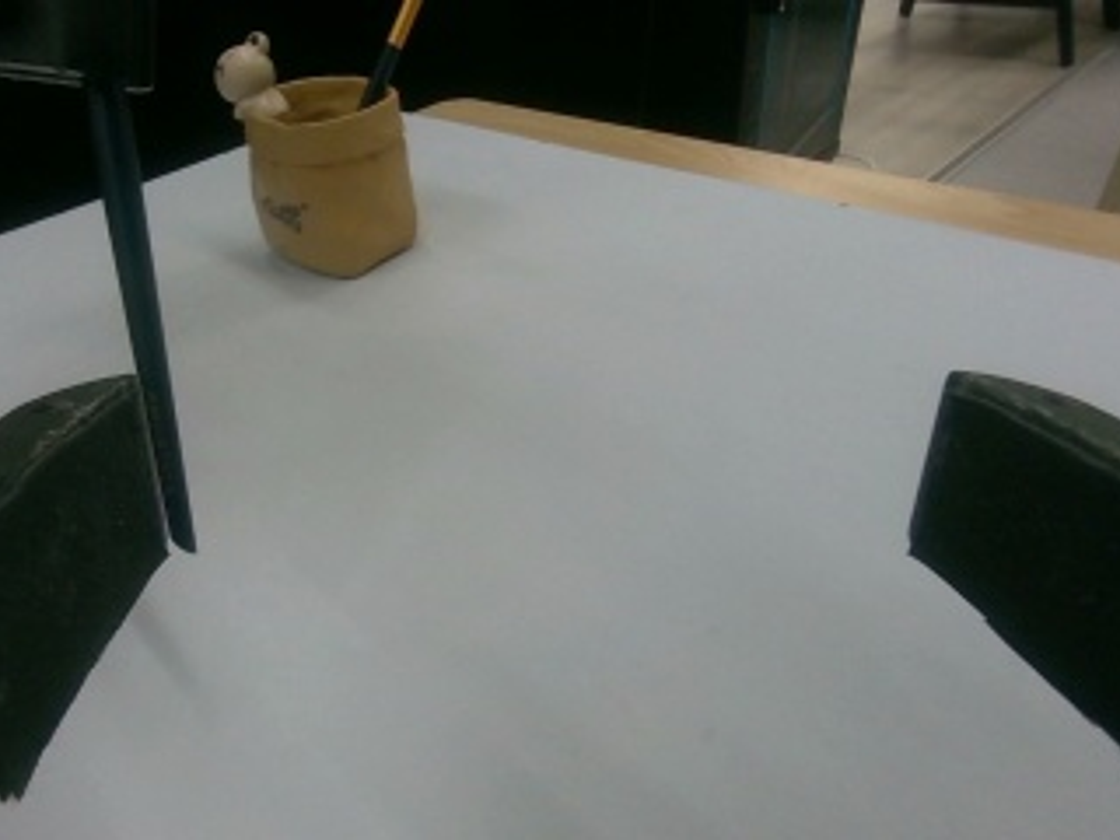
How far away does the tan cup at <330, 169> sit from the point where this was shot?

34.3 cm

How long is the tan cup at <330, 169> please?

10.4 cm

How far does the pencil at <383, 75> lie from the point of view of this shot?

35.7 cm

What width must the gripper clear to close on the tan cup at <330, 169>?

7.4 cm

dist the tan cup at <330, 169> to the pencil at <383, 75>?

5.6 cm

